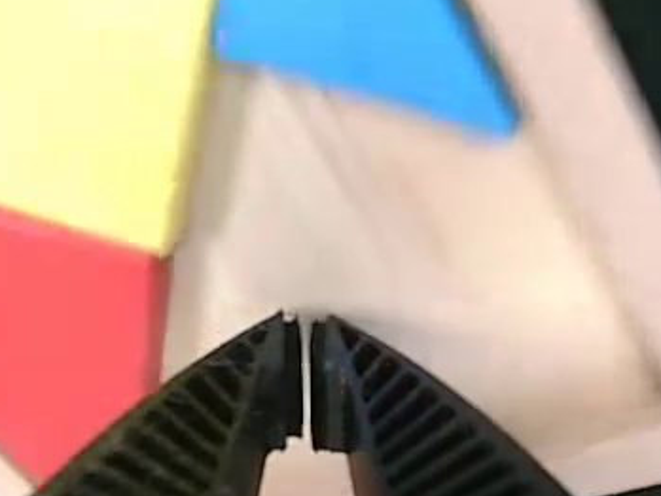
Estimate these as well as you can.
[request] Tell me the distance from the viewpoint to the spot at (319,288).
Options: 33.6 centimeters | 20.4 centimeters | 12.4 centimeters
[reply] 12.4 centimeters
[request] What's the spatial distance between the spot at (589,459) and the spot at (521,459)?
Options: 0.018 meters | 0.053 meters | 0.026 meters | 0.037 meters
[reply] 0.037 meters
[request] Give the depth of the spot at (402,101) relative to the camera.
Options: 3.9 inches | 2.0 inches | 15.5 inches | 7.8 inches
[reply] 3.9 inches
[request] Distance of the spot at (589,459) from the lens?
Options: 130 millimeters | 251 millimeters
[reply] 130 millimeters
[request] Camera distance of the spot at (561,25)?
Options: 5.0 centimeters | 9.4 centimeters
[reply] 9.4 centimeters
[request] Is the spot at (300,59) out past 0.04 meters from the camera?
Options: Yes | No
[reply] Yes
